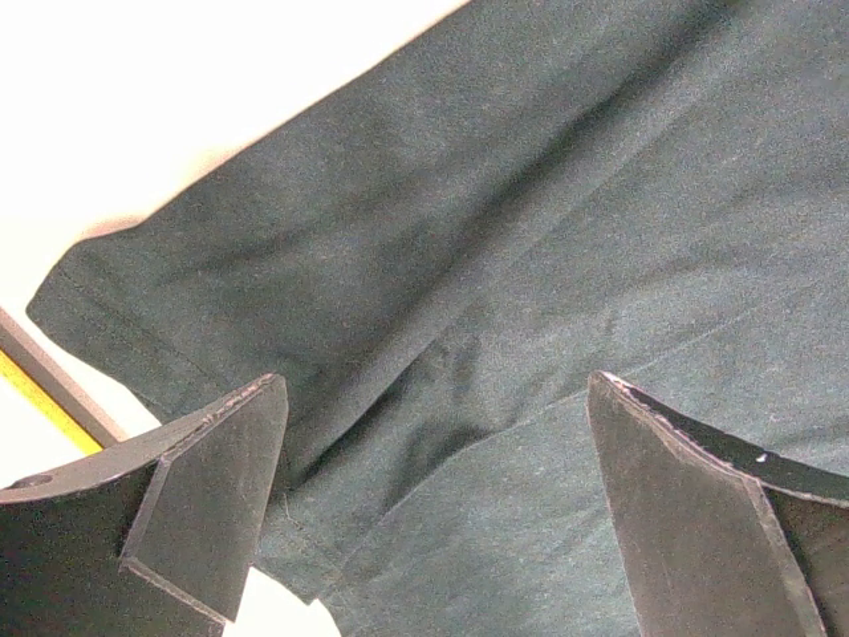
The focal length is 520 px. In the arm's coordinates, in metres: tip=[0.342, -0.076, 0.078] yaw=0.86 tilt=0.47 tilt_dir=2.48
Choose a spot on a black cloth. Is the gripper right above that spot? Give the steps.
Black cloth: pixel (561, 191)
Spot straight below the gripper: (440, 313)
Gap right in the picture ≈ 0.042 m
Gap up in the picture ≈ 0.046 m
Picture right, in the arm's axes = (cos(yaw), sin(yaw)) = (cos(0.86), sin(0.86)) = (0.652, 0.758)
Picture up, in the arm's axes = (-sin(yaw), cos(yaw)) = (-0.758, 0.652)
Move = gap right × picture right + gap up × picture up = 0.042 × (0.652, 0.758) + 0.046 × (-0.758, 0.652) = (-0.007, 0.062) m
Goal = tip + move = (0.342, -0.076) + (-0.007, 0.062) = (0.335, -0.014) m
Distance to move = √((-0.007)² + 0.062²) = 0.062 m
Lined up (within 0.02 m)? 0.062 ≥ 0.02, so no
